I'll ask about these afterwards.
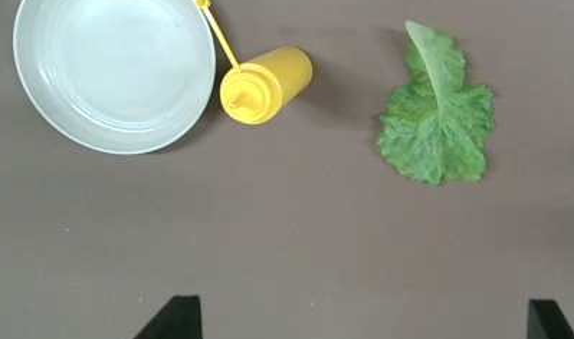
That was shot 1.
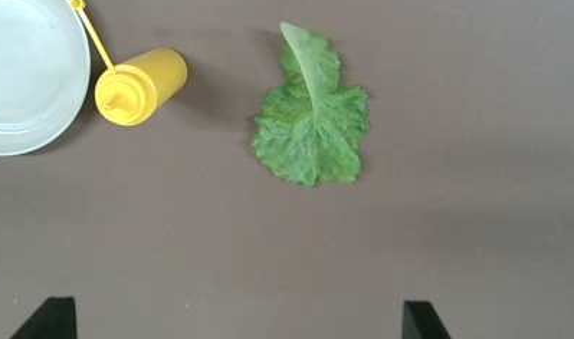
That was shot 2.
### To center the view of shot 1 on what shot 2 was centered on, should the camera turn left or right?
Right.

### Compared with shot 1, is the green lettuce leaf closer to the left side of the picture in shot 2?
Yes.

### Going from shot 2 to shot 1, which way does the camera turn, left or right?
Left.

